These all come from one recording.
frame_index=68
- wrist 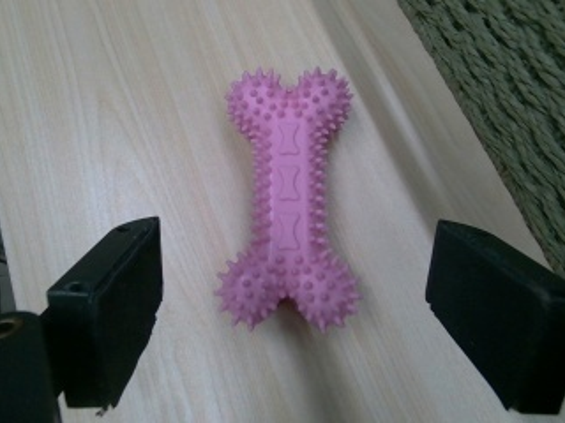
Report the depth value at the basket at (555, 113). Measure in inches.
6.0 in
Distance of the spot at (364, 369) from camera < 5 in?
no
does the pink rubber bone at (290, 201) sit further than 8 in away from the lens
no
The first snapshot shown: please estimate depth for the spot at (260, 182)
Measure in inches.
6.5 in
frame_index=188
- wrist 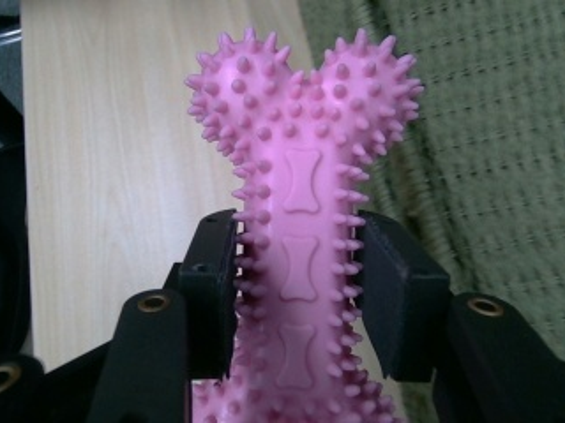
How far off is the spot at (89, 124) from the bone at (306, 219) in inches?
11.1 in
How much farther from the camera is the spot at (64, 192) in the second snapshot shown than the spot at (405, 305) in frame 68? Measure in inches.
4.4 in
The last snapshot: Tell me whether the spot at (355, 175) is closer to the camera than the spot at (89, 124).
yes
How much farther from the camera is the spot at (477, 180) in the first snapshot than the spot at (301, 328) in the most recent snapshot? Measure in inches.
4.4 in
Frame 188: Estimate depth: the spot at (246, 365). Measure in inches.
3.1 in
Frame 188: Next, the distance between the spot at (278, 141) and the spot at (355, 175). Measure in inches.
0.7 in
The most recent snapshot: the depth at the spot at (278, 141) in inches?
3.3 in
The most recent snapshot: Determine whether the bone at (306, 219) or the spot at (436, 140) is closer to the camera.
the bone at (306, 219)
